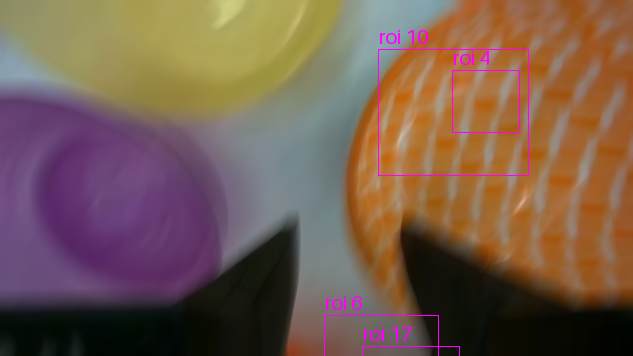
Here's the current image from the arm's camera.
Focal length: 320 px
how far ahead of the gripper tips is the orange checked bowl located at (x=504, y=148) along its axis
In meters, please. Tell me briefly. Something like 0.044 meters.
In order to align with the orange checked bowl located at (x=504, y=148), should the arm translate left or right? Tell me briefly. Right, judging by the image.
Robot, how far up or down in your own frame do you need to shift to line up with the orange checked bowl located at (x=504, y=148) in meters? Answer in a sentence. You need 0.020 meters up.
